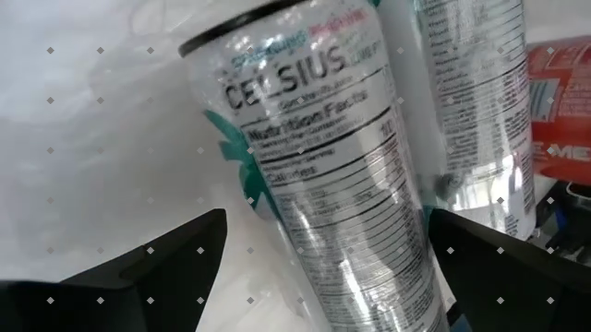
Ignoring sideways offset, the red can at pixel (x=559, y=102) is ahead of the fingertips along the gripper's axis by 0.028 metres.
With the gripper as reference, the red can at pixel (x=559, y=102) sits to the right.
